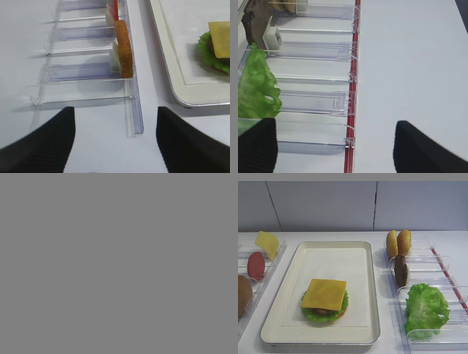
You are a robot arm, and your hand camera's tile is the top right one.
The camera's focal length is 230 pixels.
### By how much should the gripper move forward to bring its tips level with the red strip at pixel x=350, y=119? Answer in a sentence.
For the fingertips to be even with the red strip at pixel x=350, y=119, the arm must advance 17.7cm.

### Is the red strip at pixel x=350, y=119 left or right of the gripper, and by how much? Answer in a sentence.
The lateral offset of the red strip at pixel x=350, y=119 from the gripper fingertips is 1.8cm right.

